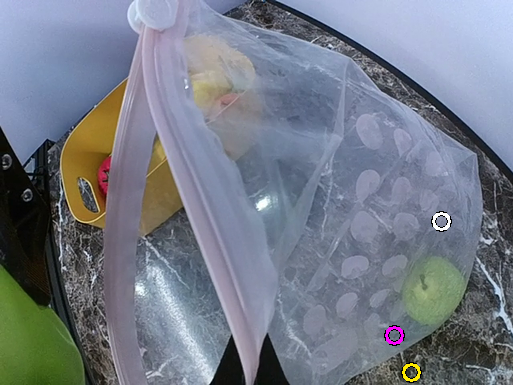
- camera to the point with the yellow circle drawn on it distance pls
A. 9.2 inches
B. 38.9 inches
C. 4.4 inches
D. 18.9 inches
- A.
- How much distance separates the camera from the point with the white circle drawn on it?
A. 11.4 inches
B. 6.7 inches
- A.
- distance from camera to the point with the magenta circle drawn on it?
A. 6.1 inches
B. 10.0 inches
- B.
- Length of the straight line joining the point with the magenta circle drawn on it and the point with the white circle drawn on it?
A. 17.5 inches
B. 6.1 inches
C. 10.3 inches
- B.
